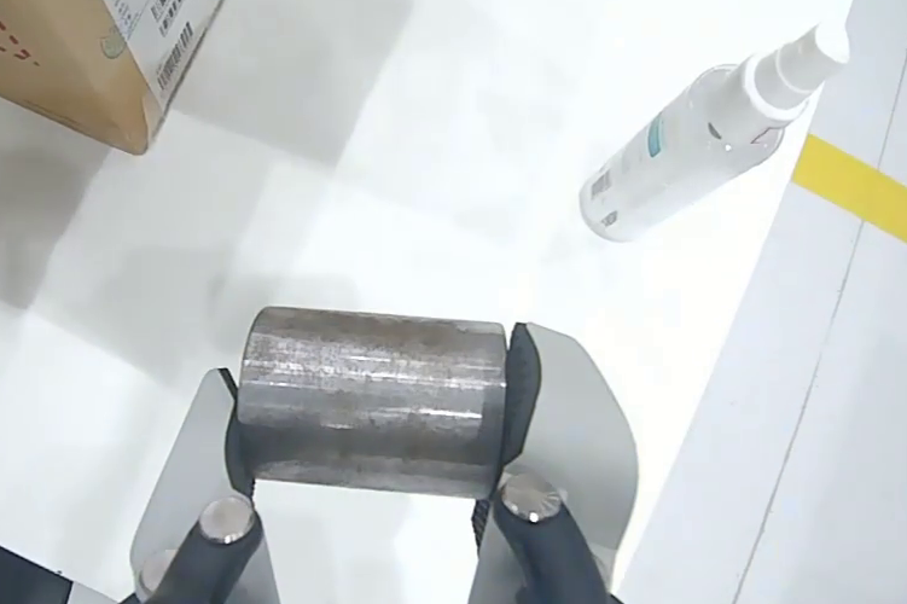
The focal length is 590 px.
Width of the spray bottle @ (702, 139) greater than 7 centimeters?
no
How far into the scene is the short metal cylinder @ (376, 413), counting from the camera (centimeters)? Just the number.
11
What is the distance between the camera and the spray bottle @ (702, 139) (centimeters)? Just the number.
21
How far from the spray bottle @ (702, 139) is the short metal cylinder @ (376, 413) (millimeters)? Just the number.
178
